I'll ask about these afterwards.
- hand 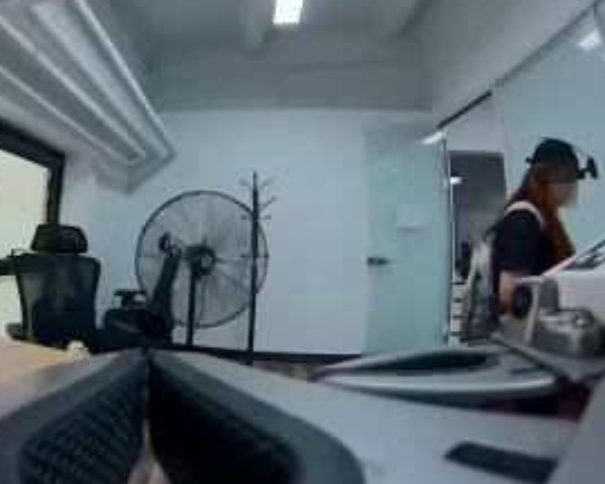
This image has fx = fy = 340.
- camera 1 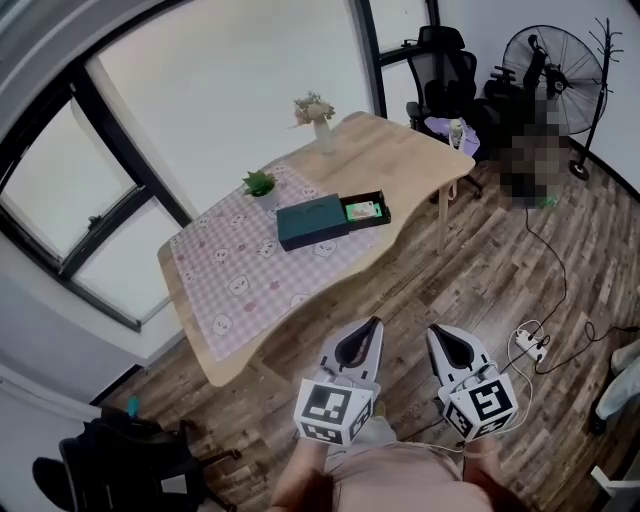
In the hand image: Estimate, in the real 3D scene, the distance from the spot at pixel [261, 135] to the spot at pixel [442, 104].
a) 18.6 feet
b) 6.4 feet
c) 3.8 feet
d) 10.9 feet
b
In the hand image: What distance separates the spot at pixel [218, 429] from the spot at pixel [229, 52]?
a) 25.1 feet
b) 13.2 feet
b
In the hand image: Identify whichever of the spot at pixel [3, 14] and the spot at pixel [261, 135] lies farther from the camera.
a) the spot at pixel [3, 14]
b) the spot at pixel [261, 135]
b
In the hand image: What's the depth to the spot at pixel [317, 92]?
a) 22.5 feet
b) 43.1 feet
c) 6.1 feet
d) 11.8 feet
d
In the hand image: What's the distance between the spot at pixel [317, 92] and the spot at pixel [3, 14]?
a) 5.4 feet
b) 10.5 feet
b
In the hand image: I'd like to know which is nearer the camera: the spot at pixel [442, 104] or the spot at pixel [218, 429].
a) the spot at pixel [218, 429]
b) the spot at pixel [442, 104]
a
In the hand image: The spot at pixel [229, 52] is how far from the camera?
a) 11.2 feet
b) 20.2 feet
a
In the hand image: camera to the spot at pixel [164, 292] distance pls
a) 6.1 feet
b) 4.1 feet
a
